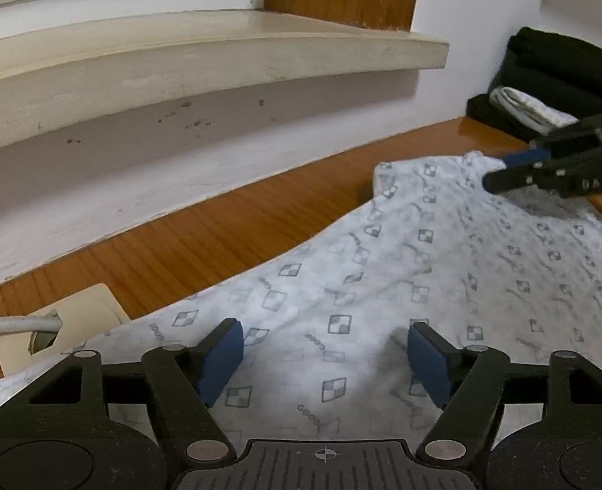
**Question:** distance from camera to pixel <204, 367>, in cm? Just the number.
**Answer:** 10.4

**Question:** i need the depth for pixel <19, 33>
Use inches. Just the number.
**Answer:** 7.1

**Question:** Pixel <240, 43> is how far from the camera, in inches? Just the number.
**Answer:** 6.6

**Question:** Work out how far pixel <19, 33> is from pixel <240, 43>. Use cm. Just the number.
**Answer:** 15.2

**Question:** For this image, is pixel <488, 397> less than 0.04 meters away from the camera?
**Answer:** Nope.

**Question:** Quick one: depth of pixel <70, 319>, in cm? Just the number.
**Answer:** 16.0

